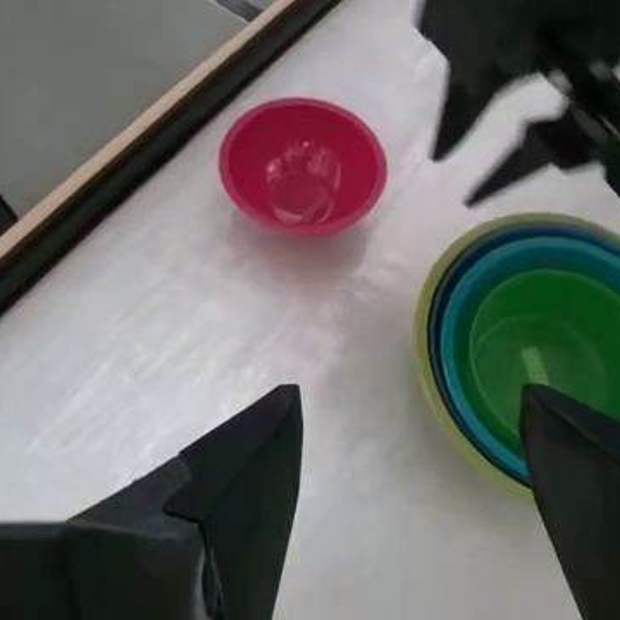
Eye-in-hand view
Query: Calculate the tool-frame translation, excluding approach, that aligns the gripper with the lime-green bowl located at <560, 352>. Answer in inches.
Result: 5.2 to the right, 4.1 down
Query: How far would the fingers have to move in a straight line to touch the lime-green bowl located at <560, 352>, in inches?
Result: 12.4
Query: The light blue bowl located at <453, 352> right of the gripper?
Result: Yep.
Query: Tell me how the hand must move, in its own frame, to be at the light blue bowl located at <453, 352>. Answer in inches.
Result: 1.8 to the right, 3.2 down, 8.3 forward
